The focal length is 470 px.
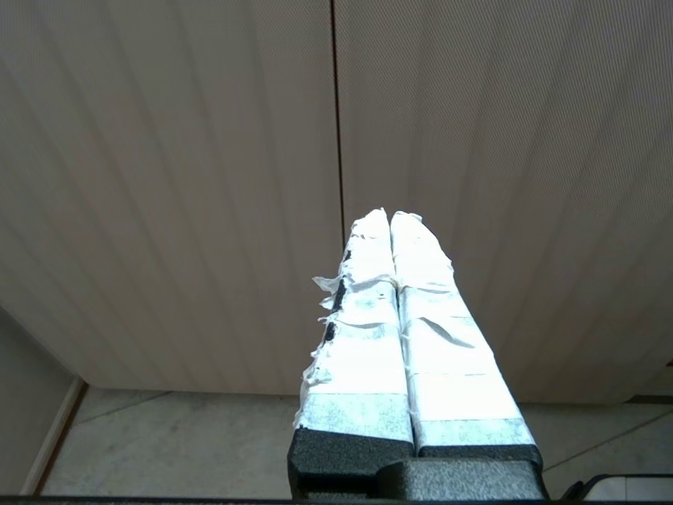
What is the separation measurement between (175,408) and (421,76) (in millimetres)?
683

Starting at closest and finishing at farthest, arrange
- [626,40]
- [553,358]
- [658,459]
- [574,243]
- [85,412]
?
[626,40] → [574,243] → [553,358] → [658,459] → [85,412]

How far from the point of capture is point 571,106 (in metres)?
0.323

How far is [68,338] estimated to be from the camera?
642 mm

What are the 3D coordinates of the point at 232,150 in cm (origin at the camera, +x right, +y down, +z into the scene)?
(-8.0, -8.0, 37.3)

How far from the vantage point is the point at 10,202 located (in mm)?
442

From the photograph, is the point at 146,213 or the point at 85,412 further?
the point at 85,412

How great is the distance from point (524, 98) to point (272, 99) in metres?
0.175

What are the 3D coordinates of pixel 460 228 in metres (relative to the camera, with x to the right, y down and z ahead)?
(0.112, -0.021, 0.423)

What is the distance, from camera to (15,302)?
1.922ft

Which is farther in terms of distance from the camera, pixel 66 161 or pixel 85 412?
pixel 85 412

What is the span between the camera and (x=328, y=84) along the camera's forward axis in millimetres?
324

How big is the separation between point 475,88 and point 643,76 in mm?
108

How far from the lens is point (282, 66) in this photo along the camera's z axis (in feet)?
1.038

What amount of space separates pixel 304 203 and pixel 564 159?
8.33 inches

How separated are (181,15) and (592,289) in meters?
0.447

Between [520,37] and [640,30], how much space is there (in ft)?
0.233

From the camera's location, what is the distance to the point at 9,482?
663 millimetres

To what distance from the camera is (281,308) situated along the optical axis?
0.543m

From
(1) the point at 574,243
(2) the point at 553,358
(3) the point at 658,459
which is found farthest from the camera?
(3) the point at 658,459

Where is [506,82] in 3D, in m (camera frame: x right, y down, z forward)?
(0.114, -0.113, 0.313)

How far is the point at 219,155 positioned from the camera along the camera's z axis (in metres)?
0.378

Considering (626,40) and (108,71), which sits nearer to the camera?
(626,40)
